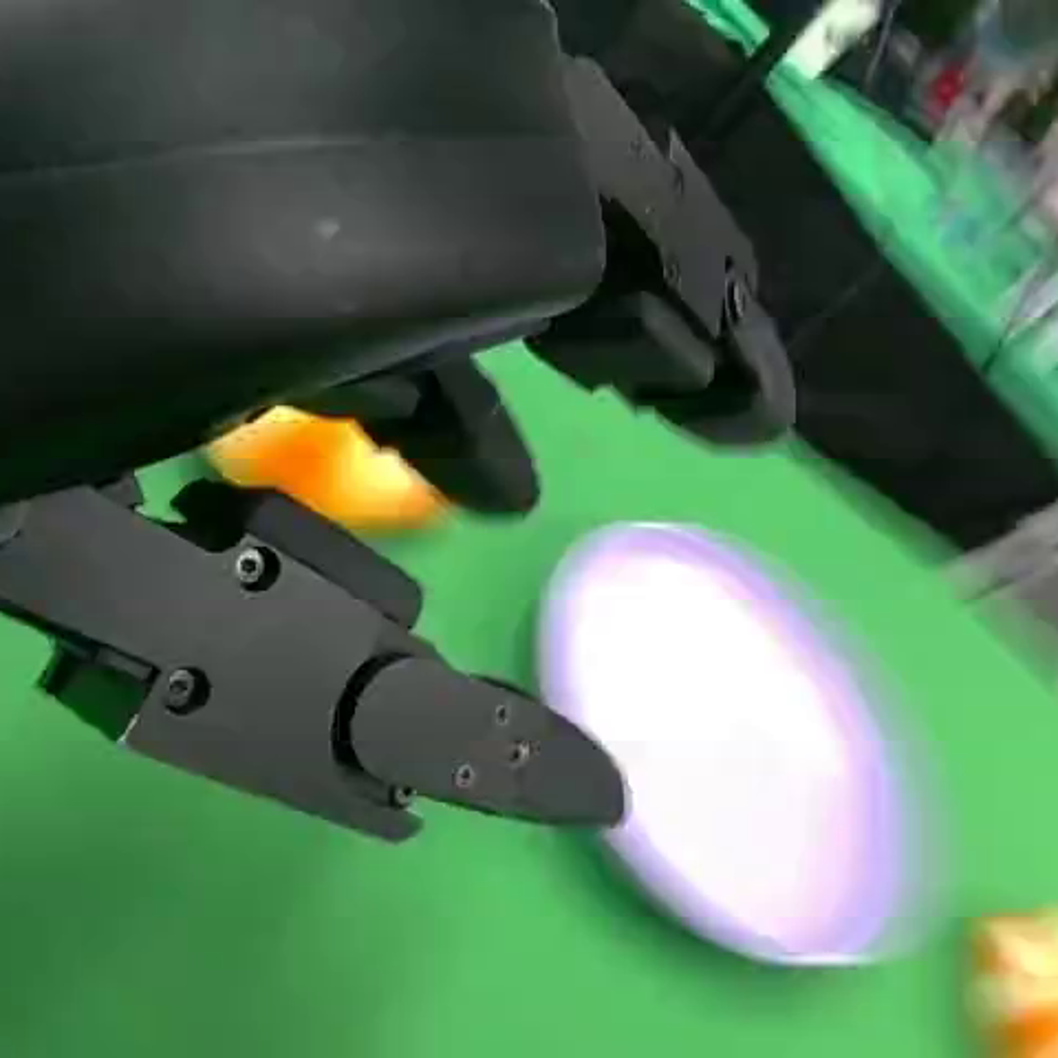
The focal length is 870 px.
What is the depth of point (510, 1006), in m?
0.246
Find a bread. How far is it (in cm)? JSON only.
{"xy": [314, 468], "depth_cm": 29.2}
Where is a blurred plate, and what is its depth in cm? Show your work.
Position in the image: (732, 752)
Endpoints: (642, 523), (823, 963)
Apparent size = √((823 − 642)² + (963 − 523)²) = 476 px
Physical size ≈ 18.7 cm
Depth = focal length × physical size / apparent size = 870 × 18.7 / 476 = 34.2 cm
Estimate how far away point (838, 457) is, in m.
1.018
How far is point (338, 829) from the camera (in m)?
0.247
